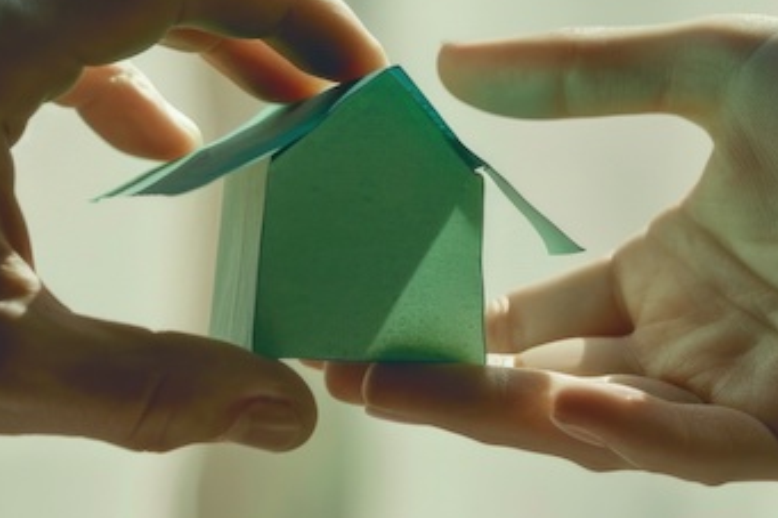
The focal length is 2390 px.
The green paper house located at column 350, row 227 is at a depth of 53.2 cm.
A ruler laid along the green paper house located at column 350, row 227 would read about 10.5 cm.
